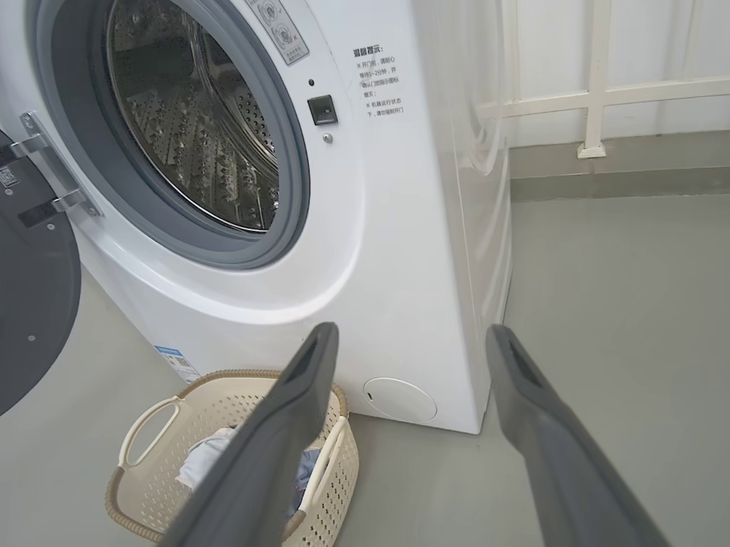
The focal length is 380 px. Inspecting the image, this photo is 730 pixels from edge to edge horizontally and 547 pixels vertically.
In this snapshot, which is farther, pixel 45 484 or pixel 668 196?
pixel 668 196

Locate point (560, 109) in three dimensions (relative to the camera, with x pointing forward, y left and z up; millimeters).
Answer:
(922, -507, 427)

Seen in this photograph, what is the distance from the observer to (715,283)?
585 mm

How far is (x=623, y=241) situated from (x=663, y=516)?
21.92 inches

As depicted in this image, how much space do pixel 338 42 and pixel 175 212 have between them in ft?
1.172

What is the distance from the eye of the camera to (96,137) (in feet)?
1.502

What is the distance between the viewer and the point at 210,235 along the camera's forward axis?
0.508 meters

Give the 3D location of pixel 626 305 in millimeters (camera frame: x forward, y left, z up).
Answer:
(608, -453, -57)

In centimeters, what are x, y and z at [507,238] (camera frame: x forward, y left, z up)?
(65.0, -25.6, 6.3)

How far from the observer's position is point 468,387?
422mm

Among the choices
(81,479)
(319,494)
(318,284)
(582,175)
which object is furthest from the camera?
(582,175)

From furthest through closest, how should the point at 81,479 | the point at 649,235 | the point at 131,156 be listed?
the point at 649,235 > the point at 81,479 > the point at 131,156

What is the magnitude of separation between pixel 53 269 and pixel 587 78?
1.127 meters

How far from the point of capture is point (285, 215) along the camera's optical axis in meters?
0.388

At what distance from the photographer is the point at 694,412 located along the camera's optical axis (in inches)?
17.17

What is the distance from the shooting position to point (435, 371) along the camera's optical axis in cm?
42.8

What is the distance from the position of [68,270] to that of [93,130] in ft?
0.596

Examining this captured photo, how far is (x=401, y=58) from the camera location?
244mm

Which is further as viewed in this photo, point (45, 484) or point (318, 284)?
point (45, 484)

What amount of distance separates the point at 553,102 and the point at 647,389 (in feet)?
2.456

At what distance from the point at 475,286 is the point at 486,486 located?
0.252 m

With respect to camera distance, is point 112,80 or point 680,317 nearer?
point 112,80

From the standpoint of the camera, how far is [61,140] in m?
0.445
